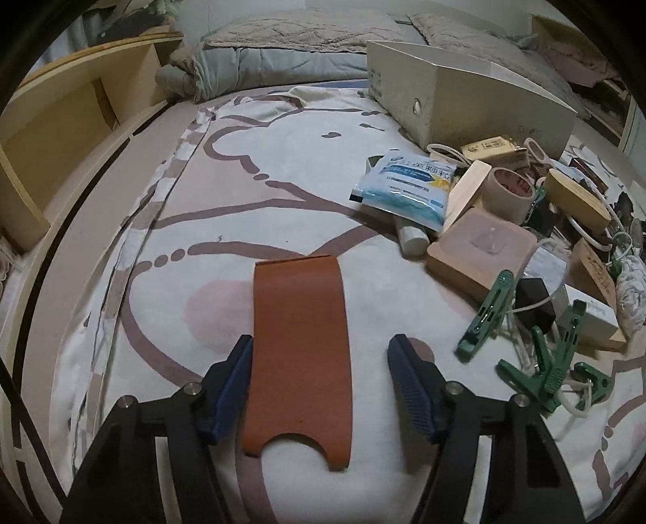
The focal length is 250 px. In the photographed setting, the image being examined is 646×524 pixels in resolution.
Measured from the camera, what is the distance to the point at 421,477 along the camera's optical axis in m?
0.074

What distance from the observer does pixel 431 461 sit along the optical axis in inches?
3.10

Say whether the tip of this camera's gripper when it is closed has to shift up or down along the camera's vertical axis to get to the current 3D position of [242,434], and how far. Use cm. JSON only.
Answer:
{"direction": "down", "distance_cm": 3.3}

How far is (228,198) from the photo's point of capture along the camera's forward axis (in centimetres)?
18.7

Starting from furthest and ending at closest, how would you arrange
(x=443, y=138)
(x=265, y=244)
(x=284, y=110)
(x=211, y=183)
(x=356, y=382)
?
1. (x=284, y=110)
2. (x=443, y=138)
3. (x=211, y=183)
4. (x=265, y=244)
5. (x=356, y=382)

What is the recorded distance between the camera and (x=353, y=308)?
0.439 ft

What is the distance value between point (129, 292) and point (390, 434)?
16.8 cm

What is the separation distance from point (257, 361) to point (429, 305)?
0.324 ft

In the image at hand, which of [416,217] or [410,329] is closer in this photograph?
[410,329]

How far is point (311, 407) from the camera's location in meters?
0.094

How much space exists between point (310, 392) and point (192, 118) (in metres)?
0.586

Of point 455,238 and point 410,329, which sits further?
point 455,238

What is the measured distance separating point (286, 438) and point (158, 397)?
0.067 metres

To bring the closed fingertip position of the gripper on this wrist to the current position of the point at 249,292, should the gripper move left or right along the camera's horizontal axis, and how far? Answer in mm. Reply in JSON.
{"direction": "left", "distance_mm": 39}

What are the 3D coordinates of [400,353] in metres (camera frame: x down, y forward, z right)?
(0.034, 0.100, 0.035)

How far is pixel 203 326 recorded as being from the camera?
0.120 m

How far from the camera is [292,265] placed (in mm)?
127

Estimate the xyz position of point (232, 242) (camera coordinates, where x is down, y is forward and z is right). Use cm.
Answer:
(-2.2, 15.6, -5.8)

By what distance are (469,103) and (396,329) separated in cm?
26.3

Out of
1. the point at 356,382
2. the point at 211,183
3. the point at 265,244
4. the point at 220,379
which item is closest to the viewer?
the point at 220,379

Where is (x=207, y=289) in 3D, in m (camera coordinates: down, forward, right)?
(0.008, 0.133, -0.065)

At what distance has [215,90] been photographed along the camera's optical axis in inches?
19.53

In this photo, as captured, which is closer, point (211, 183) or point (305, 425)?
point (305, 425)

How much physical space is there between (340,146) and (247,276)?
0.200 metres

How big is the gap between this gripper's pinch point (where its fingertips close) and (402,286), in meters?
0.058

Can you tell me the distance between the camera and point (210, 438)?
0.060 metres

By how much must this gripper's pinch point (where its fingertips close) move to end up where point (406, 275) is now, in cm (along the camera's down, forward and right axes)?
(-3.5, 1.7, 5.4)
